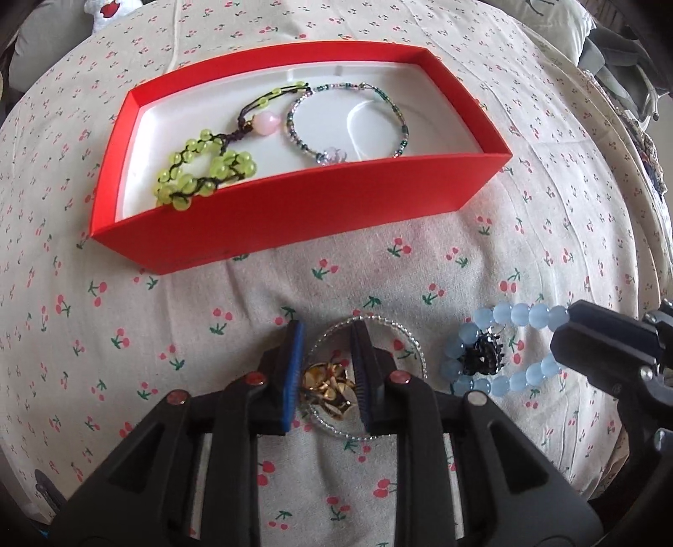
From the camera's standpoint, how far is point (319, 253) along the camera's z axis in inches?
4.89

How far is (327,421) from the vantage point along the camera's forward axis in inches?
4.04

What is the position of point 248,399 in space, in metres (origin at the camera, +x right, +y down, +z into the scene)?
(-0.023, 0.040, 0.067)

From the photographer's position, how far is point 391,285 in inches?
4.75

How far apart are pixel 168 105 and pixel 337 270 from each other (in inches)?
5.00

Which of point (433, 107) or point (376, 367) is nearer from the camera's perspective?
point (376, 367)

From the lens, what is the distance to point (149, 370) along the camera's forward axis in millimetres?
98

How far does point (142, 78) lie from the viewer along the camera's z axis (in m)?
0.149

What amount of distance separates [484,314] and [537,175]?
0.139m

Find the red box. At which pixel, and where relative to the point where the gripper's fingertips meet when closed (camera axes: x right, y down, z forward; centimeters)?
[295,219], offset (-1.2, -5.3, -3.0)

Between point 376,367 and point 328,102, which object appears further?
point 328,102

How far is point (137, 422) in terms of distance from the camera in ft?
0.289

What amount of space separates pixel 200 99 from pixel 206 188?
8.0 cm

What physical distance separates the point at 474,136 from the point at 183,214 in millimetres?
134

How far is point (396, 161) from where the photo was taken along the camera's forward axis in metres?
0.078

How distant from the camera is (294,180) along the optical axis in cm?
7.6

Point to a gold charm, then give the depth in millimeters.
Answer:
[327,388], 106 millimeters

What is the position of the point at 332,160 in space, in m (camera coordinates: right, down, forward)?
(0.003, -0.043, 0.100)

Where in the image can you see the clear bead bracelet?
[370, 324]
